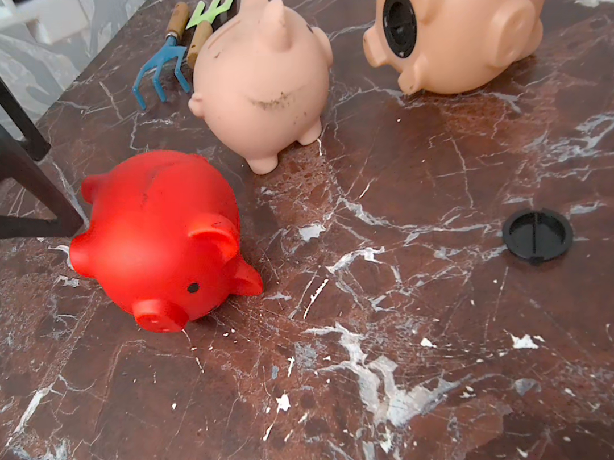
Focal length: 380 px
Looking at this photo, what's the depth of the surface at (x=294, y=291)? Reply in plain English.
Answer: Maybe 0.280 m.
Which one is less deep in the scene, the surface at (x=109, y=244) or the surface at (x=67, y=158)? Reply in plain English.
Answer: The nearer one is the surface at (x=109, y=244).
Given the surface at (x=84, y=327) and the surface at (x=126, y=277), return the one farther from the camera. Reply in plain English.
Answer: The surface at (x=84, y=327) is the farther one.
